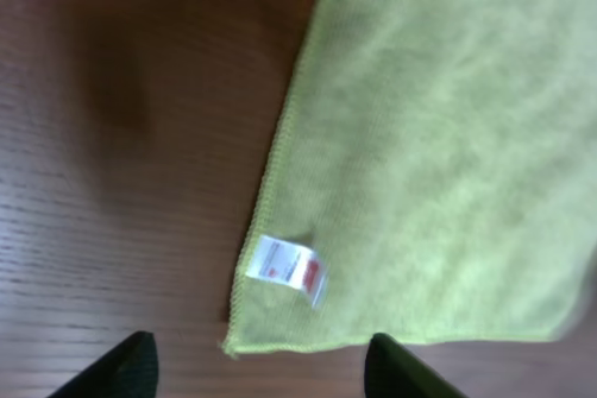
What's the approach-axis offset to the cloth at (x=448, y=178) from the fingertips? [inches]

Roughly 4.9 inches

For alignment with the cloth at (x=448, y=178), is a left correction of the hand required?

No

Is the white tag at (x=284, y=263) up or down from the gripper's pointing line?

Down

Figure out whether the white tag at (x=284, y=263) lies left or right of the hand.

Right

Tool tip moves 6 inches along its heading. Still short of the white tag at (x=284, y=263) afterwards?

No

